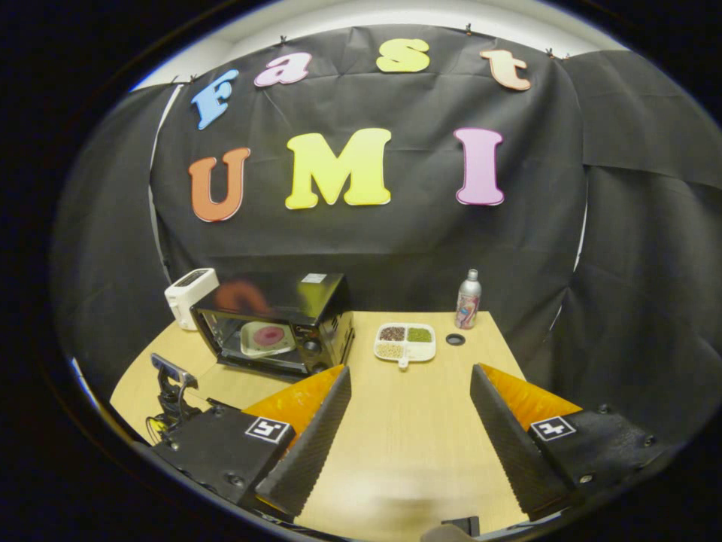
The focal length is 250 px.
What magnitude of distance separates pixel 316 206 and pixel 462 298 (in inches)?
21.97

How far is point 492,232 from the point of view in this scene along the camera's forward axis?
68.4cm

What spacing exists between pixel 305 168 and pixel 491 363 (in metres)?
0.846

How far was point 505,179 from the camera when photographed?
61.0 centimetres

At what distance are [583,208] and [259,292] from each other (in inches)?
42.80

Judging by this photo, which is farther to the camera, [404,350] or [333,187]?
[333,187]

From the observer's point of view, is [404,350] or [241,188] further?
[241,188]

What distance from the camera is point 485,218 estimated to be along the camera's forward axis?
67.3 centimetres

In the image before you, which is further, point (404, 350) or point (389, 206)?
point (389, 206)

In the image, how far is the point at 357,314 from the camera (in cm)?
76.2

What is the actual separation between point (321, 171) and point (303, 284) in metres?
0.430

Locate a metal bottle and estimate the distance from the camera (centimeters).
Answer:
[467, 299], 58.4 centimeters

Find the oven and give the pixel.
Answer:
(277, 327)

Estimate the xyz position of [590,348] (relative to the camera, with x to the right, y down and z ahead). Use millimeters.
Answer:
(786, 314, 504)

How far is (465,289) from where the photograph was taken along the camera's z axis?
1.921 feet

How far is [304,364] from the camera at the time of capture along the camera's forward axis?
448 mm

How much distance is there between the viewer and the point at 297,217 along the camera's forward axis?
78.2 centimetres

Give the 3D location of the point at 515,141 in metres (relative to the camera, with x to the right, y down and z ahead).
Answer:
(0.474, -0.493, 0.550)

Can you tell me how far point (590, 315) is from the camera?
0.535 meters

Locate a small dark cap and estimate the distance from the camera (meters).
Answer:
(456, 339), 0.575 meters

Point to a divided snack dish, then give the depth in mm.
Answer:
[405,342], 580 mm
